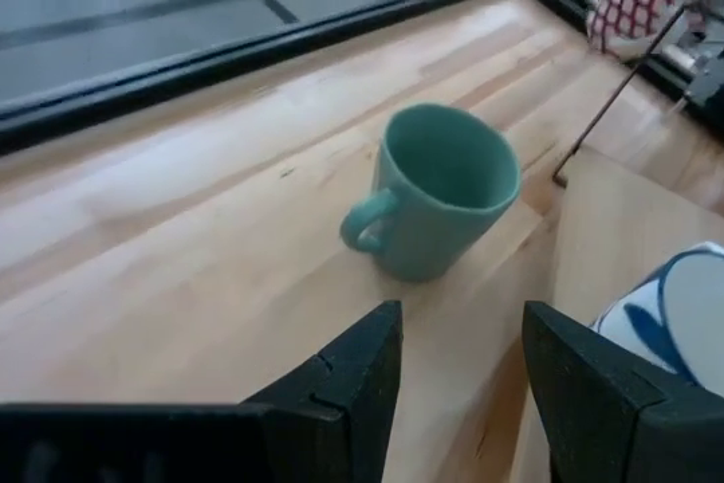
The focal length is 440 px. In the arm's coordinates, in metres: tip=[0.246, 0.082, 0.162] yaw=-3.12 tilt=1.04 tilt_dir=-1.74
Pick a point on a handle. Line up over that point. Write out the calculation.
Handle: pixel (377, 207)
Where the gripper would land: (353, 462)
Error right in the picture ≈ -0.014 m (measured in the arm's xy plane; from this camera angle, the point appears right of the landing spot)
Error up in the picture ≈ 0.111 m
Picture right, in the arm's axes = (cos(yaw), sin(yaw)) = (cos(-3.12), sin(-3.12)) = (-1.000, -0.022)
Picture up, in the arm's axes = (-sin(yaw), cos(yaw)) = (0.022, -1.000)
Move = error right × picture right + error up × picture up = -0.014 × (-1.000, -0.022) + 0.111 × (0.022, -1.000) = (0.016, -0.111) m
Target = tip + move = (0.246, 0.082) + (0.016, -0.111) = (0.262, -0.029) m
Length of the move = √(0.016² + (-0.111)²) = 0.112 m
Lined up to begin with (within 0.02 m)? 0.112 ≥ 0.02, so no
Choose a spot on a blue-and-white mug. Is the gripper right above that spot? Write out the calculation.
Blue-and-white mug: pixel (708, 321)
Where the gripper would land: (353, 462)
Error right in the picture ≈ 0.120 m
Error up in the picture ≈ 0.032 m
Picture right, in the arm's axes = (cos(yaw), sin(yaw)) = (cos(-3.12), sin(-3.12)) = (-1.000, -0.022)
Picture up, in the arm's axes = (-sin(yaw), cos(yaw)) = (0.022, -1.000)
Move = error right × picture right + error up × picture up = 0.120 × (-1.000, -0.022) + 0.032 × (0.022, -1.000) = (-0.119, -0.035) m
Target = tip + move = (0.246, 0.082) + (-0.119, -0.035) = (0.127, 0.047) m
Length of the move = √((-0.119)² + (-0.035)²) = 0.124 m
Lined up (within 0.02 m)? 0.124 ≥ 0.02, so no
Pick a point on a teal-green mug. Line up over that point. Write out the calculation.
Teal-green mug: pixel (448, 173)
Where the gripper would land: (353, 462)
Error right in the picture ≈ 0.040 m
Error up in the picture ≈ 0.184 m
Picture right, in the arm's axes = (cos(yaw), sin(yaw)) = (cos(-3.12), sin(-3.12)) = (-1.000, -0.022)
Picture up, in the arm's axes = (-sin(yaw), cos(yaw)) = (0.022, -1.000)
Move = error right × picture right + error up × picture up = 0.040 × (-1.000, -0.022) + 0.184 × (0.022, -1.000) = (-0.036, -0.185) m
Target = tip + move = (0.246, 0.082) + (-0.036, -0.185) = (0.210, -0.103) m
Length of the move = √((-0.036)² + (-0.185)²) = 0.188 m
Lined up to begin with (within 0.02 m)? 0.188 ≥ 0.02, so no
